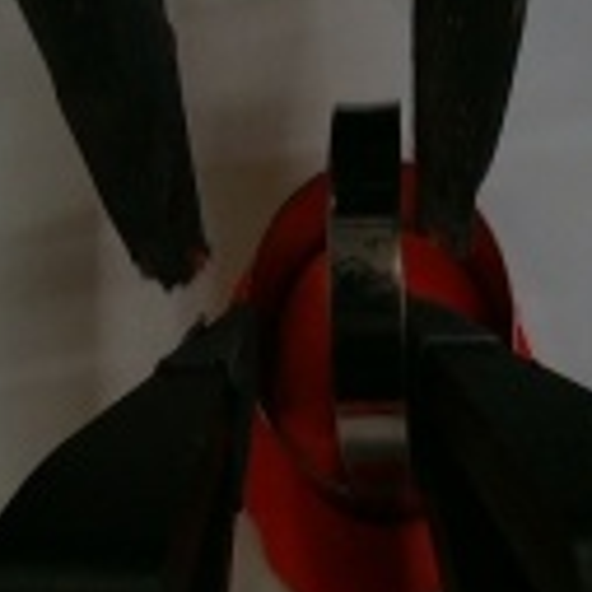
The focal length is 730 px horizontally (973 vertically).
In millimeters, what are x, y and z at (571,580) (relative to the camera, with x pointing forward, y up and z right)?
(73, -21, 27)

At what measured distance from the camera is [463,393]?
0.333 feet

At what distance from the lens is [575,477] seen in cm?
8.1

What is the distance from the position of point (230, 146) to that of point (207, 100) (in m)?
0.013

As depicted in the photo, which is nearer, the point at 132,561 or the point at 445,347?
the point at 132,561

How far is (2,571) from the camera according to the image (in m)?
0.072

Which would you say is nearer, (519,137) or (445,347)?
(445,347)

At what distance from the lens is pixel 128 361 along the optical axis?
17.6 cm

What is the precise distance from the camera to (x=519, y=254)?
0.170 m

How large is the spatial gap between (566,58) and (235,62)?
85 mm

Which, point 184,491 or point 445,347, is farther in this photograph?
point 445,347

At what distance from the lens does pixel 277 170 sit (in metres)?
0.185

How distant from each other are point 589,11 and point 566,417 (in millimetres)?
120

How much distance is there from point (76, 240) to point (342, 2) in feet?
0.281

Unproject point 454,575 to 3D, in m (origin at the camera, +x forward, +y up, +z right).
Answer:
(0.114, -0.032, 0.024)

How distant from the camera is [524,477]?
0.271ft

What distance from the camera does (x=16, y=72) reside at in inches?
8.03
